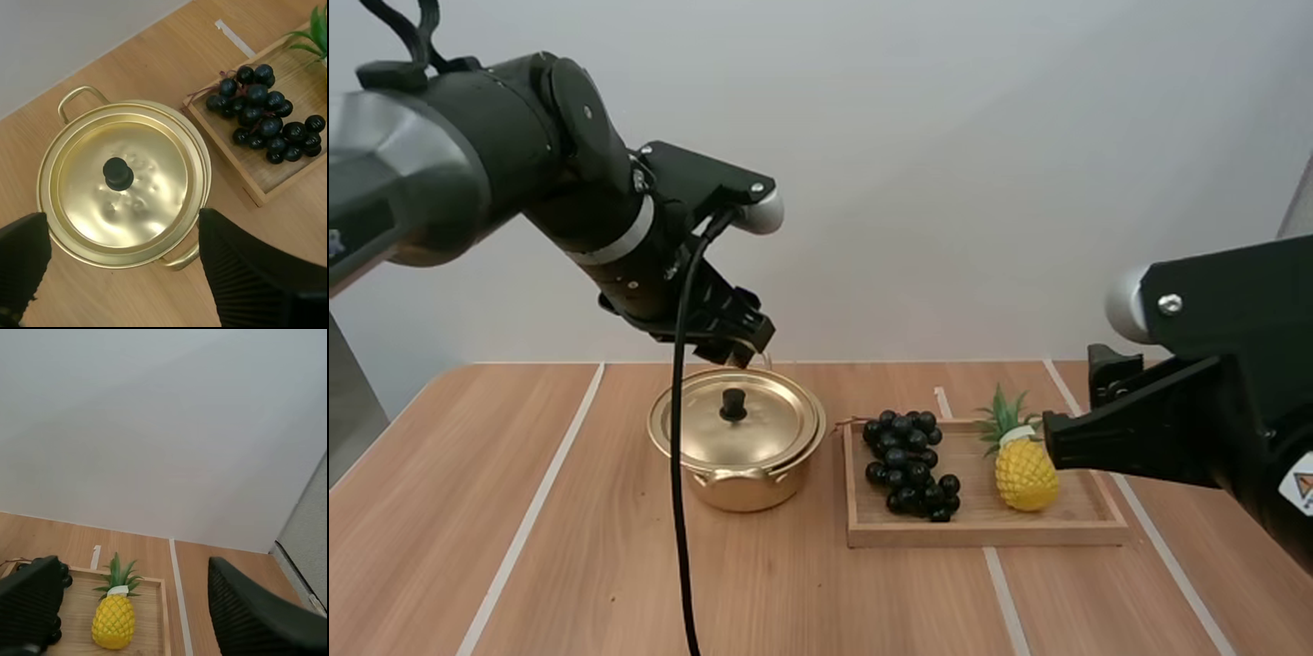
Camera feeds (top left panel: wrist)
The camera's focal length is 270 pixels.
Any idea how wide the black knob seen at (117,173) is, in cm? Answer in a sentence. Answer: A gripper closing on the black knob seen at (117,173) needs an opening of about 2.5 centimetres.
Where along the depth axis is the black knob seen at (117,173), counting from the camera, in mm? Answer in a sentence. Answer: From the viewpoint of this photo, the black knob seen at (117,173) is 242 millimetres away.
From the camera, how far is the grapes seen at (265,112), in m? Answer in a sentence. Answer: Seen from the camera, the grapes seen at (265,112) lies at a depth of 0.301 metres.
